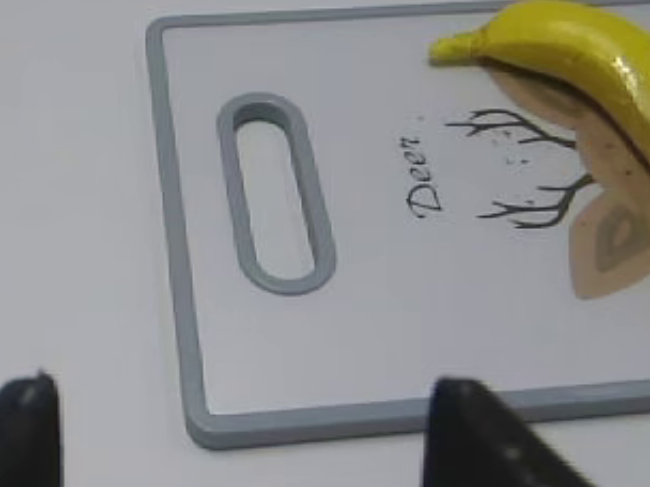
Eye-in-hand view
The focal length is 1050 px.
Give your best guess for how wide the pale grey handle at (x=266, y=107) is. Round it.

4 centimeters

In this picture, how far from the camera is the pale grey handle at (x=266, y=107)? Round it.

49 centimeters

